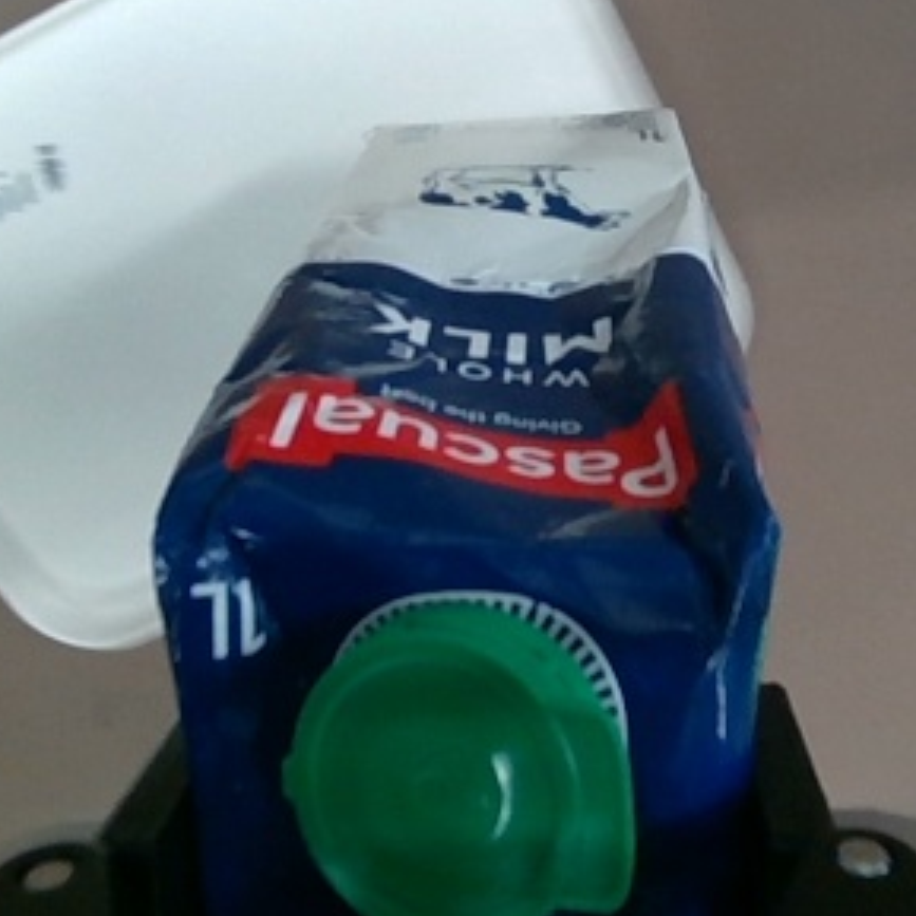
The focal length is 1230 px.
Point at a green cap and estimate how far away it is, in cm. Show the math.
Position in the image: (458, 774)
Opposite edges: (298, 822), (617, 726)
Span in the image = sqrt((617 - 298)**2 + (822 - 726)**2) = 333 px
Actual span ~ 3.3 cm
Distance = focal length * actual span / span in the image = 1230 * 3.3 / 333 = 12.2 cm
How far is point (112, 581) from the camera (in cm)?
47.7
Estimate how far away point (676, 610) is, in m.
0.123
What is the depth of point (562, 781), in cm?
11.7
